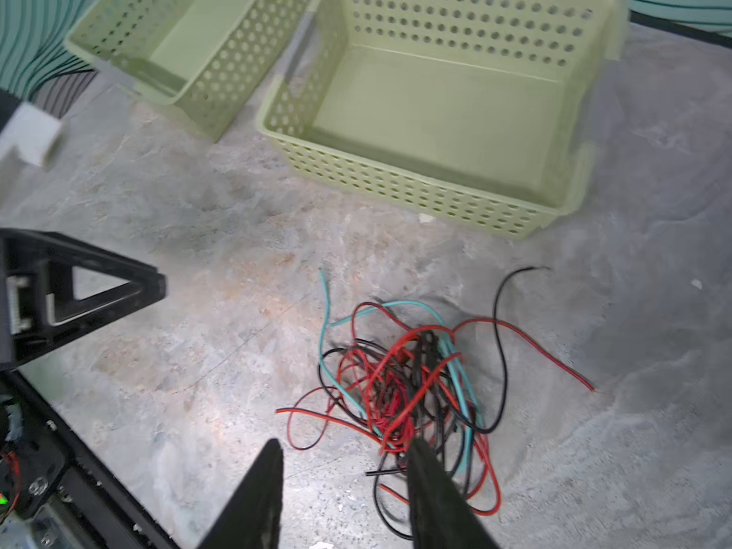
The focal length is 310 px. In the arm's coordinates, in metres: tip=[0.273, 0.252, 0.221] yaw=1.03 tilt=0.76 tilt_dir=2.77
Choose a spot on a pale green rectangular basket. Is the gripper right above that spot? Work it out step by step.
Pale green rectangular basket: at (426, 102)
Where the gripper would land: (375, 403)
Error right in the picture ≈ 0.068 m
Error up in the picture ≈ 0.320 m
Picture right, in the arm's axes = (cos(yaw), sin(yaw)) = (cos(1.03), sin(1.03)) = (0.515, 0.857)
Picture up, in the arm's axes = (-sin(yaw), cos(yaw)) = (-0.857, 0.515)
Move = error right × picture right + error up × picture up = 0.068 × (0.515, 0.857) + 0.320 × (-0.857, 0.515) = (-0.239, 0.223) m
Target = tip + move = (0.273, 0.252) + (-0.239, 0.223) = (0.034, 0.475) m
Distance to move = √((-0.239)² + 0.223²) = 0.327 m
Lined up (within 0.02 m)? 0.327 ≥ 0.02, so no
